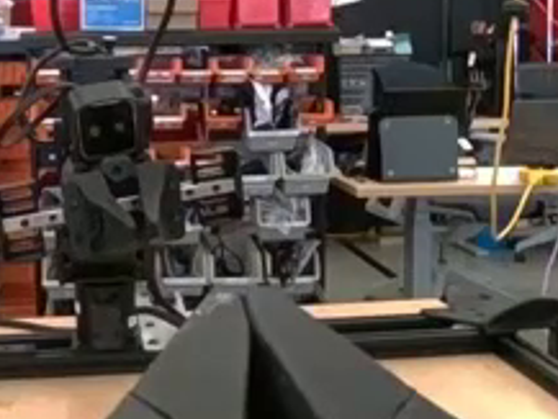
Estimate the distance that separates the surface at (99, 75) and the surface at (412, 374). 37.1cm
Estimate the distance that separates the surface at (201, 52) and the surface at (153, 302). 148.8cm
Estimate the distance that separates the surface at (423, 350) and the surface at (541, 356). 9.8cm
Looking at this photo, what's the depth of the surface at (99, 75)? 60.2cm
Let me know the depth of the surface at (356, 55). 371.5cm
How far off is the surface at (541, 356) from whoever took this picture? 76.3cm
What is the distance between the camera and the surface at (423, 350)? 79.3cm
